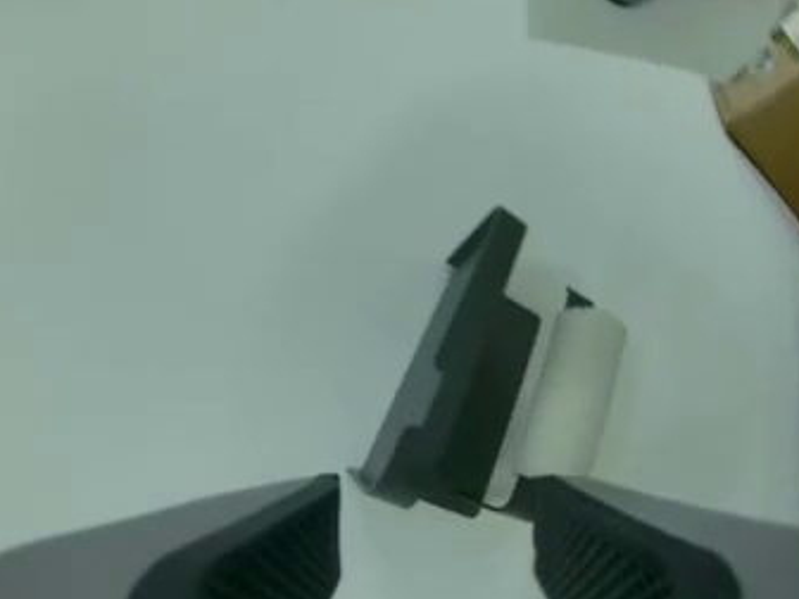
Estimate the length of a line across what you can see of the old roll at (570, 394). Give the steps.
Physical span ≈ 4.2 cm
Opposite edges: (538, 385), (609, 405)
Apparent span = √((609 - 538)² + (405 - 385)²) = 74 px
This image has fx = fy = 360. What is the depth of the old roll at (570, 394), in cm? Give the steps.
Distance = focal length · physical span / apparent span = 360 · 4.2 / 74 = 20.4 cm
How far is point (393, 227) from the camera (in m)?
0.277
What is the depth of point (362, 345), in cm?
24.1
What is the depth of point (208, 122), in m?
0.244
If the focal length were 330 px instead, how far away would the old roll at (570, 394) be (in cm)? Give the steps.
Distance = focal length · physical span / apparent span = 330 · 4.2 / 74 = 18.7 cm
